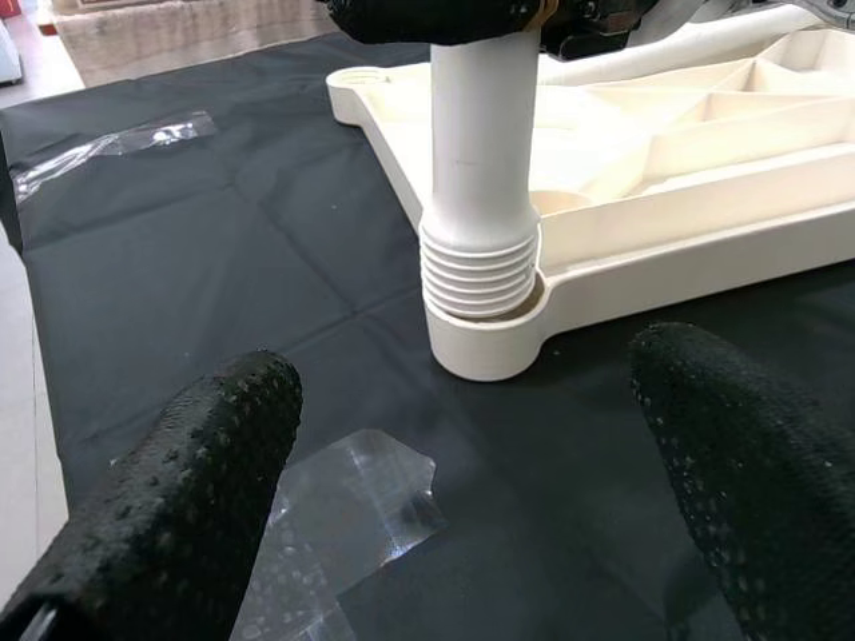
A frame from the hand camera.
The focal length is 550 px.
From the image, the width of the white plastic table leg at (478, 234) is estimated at 0.035 m.
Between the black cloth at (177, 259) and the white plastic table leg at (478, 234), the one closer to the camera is the white plastic table leg.
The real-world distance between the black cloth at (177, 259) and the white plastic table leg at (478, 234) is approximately 0.228 m.
